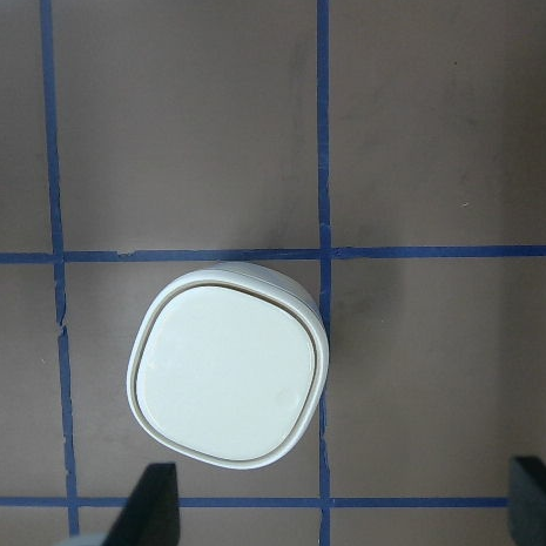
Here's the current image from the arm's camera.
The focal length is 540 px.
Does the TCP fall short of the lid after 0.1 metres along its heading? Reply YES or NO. YES
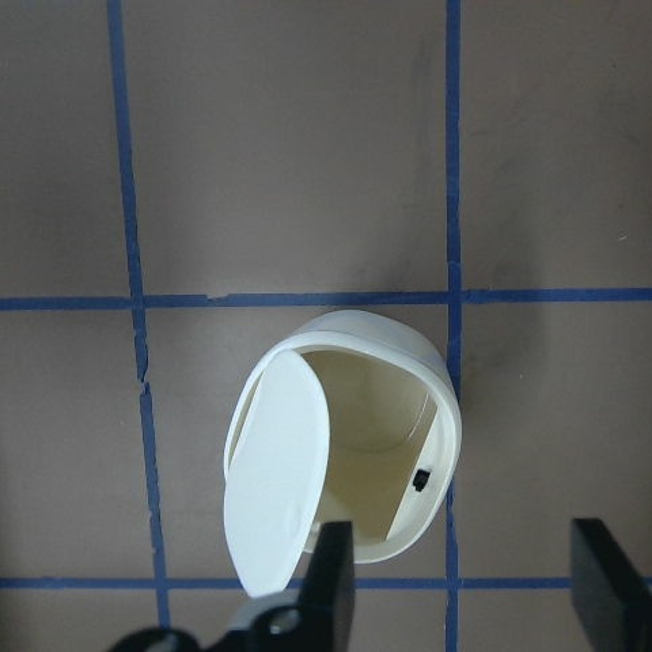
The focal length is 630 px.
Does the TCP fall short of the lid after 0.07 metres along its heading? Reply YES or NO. YES
